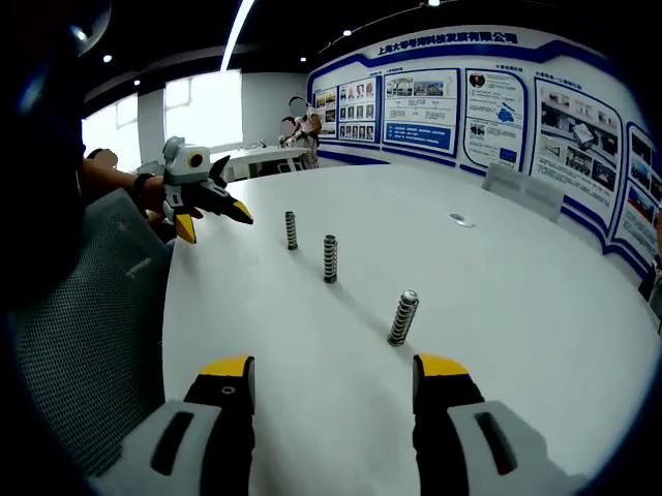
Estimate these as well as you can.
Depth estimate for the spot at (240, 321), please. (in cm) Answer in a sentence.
The depth of the spot at (240, 321) is 20.4 centimetres.
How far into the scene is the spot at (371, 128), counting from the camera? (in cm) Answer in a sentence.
The spot at (371, 128) appears at a camera distance of 275.2 centimetres.
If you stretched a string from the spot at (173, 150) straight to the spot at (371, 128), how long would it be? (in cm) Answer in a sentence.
A string stretched from the spot at (173, 150) to the spot at (371, 128) would measure 312.8 centimetres.
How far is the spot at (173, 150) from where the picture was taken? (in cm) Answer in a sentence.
The estimated depth of the spot at (173, 150) from the camera is 23.4 centimetres.
